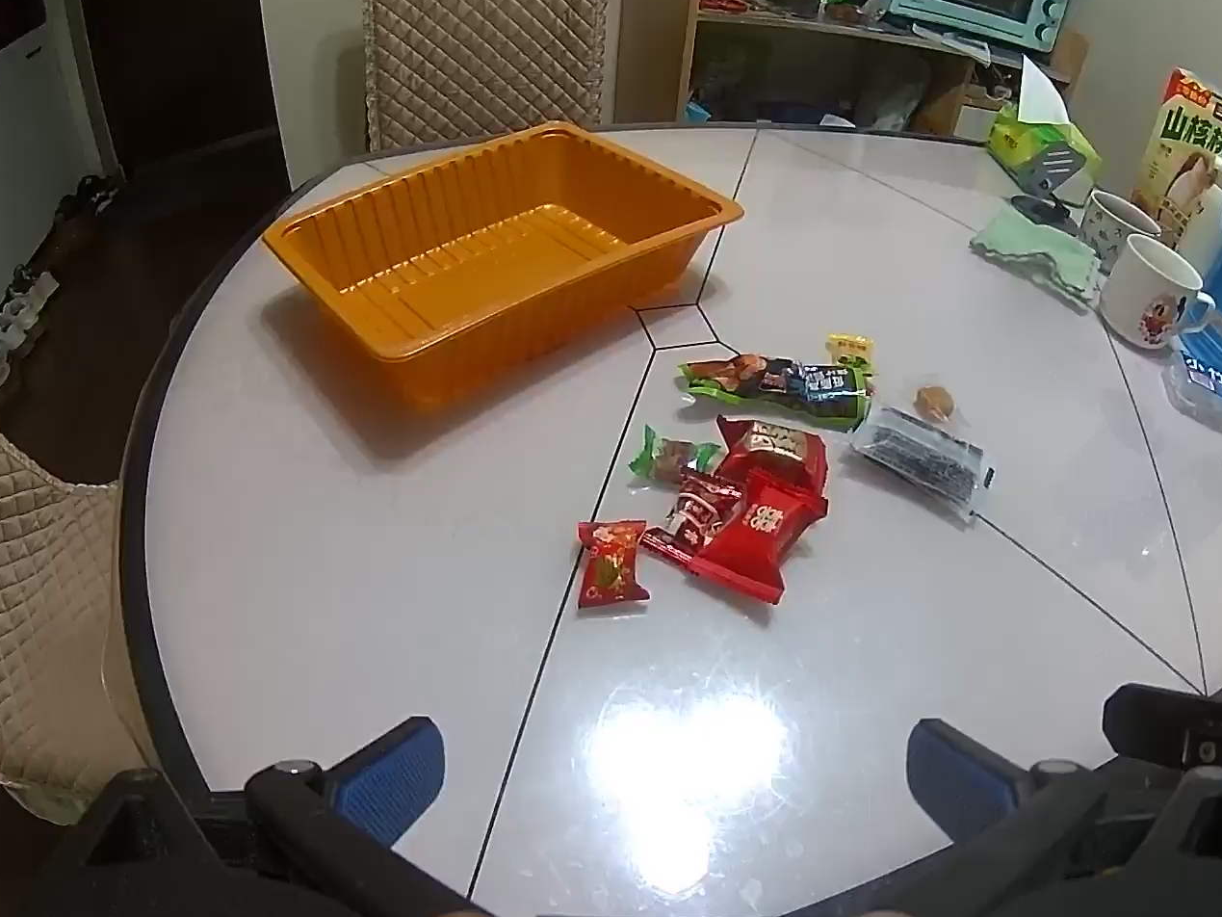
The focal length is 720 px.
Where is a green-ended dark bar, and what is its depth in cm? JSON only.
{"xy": [777, 384], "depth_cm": 41.6}
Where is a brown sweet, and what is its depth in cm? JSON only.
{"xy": [936, 404], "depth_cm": 43.6}
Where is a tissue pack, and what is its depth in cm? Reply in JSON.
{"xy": [1042, 139], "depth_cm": 67.0}
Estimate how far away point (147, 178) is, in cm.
203.5
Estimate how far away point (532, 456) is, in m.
0.392
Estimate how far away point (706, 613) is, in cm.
34.6
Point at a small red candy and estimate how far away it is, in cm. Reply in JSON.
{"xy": [611, 564], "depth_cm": 33.2}
